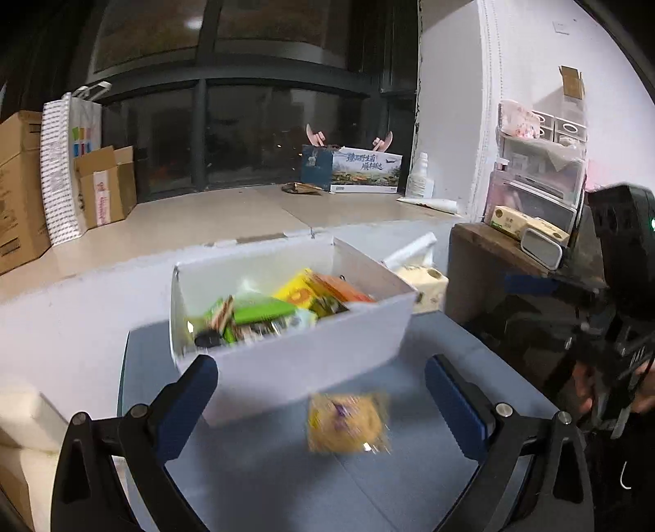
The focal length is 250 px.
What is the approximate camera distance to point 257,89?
0.70 metres

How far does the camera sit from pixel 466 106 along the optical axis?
22.03 inches

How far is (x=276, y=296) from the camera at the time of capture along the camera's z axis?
44.2 centimetres

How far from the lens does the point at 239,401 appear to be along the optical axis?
0.787 ft

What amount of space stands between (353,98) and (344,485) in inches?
48.59

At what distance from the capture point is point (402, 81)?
2.567ft

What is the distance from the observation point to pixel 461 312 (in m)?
1.02

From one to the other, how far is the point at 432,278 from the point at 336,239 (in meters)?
0.19

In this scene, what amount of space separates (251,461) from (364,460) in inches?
4.83

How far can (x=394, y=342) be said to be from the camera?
33.6cm

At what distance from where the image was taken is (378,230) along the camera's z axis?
539 mm

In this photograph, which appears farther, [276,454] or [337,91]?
[337,91]

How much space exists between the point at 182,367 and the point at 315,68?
105.2cm

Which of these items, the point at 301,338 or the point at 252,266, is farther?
the point at 252,266

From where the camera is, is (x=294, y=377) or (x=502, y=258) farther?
(x=502, y=258)

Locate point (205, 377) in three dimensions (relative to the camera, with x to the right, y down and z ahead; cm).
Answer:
(-4.9, 3.9, 9.1)

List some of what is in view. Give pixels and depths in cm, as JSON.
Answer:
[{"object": "grey tabletop", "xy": [254, 482], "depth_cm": 19.2}]

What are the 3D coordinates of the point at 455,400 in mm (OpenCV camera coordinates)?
(49, 43, 76)
